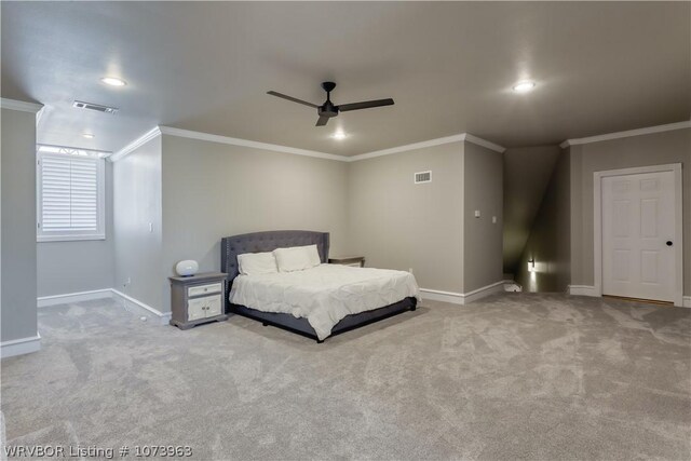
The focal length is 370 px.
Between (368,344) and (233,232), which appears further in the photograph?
(233,232)

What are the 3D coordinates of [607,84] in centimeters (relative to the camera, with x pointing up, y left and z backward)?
(141, -254, -355)

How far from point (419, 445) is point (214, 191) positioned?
4.34 meters

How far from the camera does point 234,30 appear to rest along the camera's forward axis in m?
2.47

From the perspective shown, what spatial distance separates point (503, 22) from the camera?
7.94 feet

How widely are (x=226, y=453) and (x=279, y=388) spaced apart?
0.80 meters

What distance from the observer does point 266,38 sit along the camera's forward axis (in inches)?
101

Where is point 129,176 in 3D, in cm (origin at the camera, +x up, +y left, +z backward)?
(86, 343, -580)

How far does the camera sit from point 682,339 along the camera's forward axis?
379 centimetres

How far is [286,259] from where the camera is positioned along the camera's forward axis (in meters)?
5.53

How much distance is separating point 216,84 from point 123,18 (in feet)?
3.65

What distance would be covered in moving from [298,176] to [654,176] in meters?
5.45

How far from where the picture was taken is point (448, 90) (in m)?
3.63

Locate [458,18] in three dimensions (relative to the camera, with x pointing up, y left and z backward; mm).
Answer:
(1367, -729, -2365)

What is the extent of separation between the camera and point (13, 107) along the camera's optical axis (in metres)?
3.68

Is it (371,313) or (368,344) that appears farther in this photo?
(371,313)

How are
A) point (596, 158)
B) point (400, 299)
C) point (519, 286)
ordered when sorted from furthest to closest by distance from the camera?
point (519, 286) → point (596, 158) → point (400, 299)

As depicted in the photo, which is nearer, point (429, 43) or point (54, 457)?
point (54, 457)

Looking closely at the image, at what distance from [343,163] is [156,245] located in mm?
3744

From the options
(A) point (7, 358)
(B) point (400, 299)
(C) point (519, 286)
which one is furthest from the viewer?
(C) point (519, 286)

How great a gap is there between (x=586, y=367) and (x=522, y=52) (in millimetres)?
2648

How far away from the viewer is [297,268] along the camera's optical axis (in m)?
5.59

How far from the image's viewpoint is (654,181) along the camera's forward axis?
5.37 m
